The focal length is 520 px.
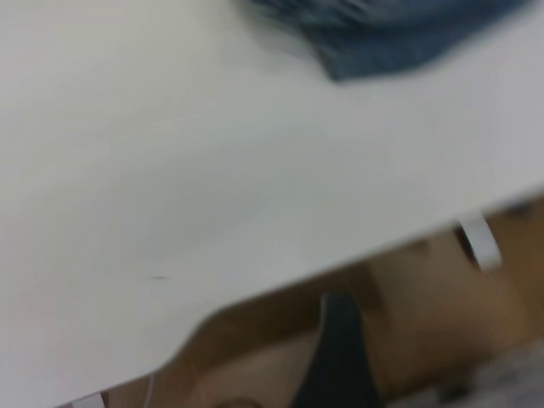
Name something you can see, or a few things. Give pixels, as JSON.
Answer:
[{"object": "pants", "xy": [382, 38]}]

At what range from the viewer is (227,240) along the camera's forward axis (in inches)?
15.37

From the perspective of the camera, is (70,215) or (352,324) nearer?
(352,324)

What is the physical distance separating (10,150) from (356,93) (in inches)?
10.80

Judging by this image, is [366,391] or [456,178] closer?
[366,391]

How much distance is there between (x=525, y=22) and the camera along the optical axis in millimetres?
456

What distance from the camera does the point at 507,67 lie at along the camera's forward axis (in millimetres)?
444

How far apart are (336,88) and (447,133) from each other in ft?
0.323

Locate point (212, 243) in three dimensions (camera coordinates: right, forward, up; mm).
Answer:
(-49, 389, -26)

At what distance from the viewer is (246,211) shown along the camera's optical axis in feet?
1.313

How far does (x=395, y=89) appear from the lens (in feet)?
1.436

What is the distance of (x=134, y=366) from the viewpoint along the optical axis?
361mm

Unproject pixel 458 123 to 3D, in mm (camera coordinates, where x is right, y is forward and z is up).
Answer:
(148, 431, 70)

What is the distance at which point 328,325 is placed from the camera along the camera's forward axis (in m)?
0.109

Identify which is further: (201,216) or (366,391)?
(201,216)

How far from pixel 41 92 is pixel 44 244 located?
12.2 centimetres

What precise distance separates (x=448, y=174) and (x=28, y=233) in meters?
0.320

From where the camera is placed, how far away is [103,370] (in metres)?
0.360
